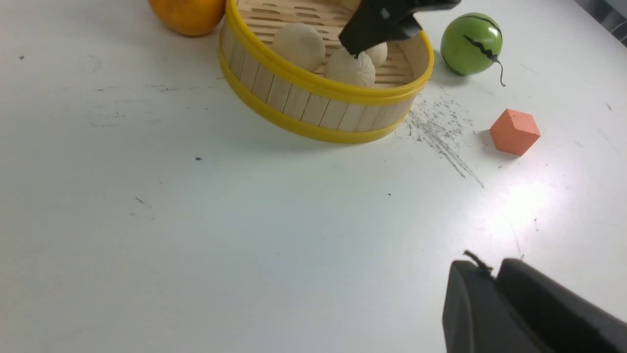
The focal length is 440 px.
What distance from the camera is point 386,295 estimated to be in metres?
0.355

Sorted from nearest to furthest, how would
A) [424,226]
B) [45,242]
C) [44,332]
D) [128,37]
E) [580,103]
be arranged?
[44,332]
[45,242]
[424,226]
[128,37]
[580,103]

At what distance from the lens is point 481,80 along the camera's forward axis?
0.611 metres

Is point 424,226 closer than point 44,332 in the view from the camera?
No

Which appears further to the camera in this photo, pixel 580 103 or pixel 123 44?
pixel 580 103

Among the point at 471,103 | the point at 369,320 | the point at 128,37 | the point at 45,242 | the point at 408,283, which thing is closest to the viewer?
the point at 45,242

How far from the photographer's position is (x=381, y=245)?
0.383 meters

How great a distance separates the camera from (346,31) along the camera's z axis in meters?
0.407

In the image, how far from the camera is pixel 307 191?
1.295 feet

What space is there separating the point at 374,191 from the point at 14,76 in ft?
1.081

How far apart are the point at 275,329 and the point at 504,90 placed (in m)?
0.477

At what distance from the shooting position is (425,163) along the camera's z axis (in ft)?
1.536

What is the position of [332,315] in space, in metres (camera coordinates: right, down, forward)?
(0.013, 0.099, 0.329)

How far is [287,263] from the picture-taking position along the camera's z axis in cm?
34.4

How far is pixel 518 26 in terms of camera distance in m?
0.764

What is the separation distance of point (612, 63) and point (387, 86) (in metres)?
0.560

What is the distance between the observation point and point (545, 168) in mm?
531

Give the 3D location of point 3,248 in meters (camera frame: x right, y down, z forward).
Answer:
(-0.203, 0.043, 0.288)

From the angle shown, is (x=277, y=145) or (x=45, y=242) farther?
(x=277, y=145)

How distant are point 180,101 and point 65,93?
94 millimetres

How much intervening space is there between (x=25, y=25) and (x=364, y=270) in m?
0.383

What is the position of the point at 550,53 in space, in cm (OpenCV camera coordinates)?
(39.0, -21.4, 73.9)

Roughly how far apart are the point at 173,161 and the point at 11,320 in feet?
0.521
